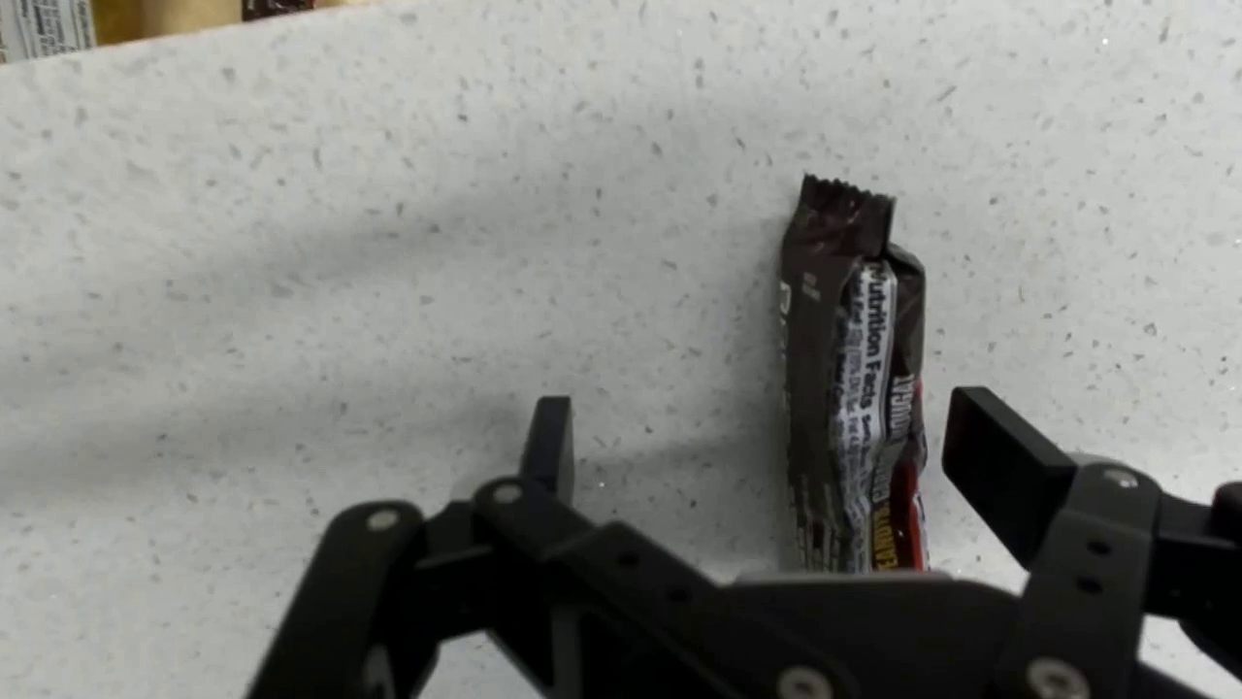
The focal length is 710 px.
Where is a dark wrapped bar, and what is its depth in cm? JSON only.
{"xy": [850, 407], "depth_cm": 15.0}
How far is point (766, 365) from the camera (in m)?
0.17
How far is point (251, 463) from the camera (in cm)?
17.4
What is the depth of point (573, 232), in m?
0.16
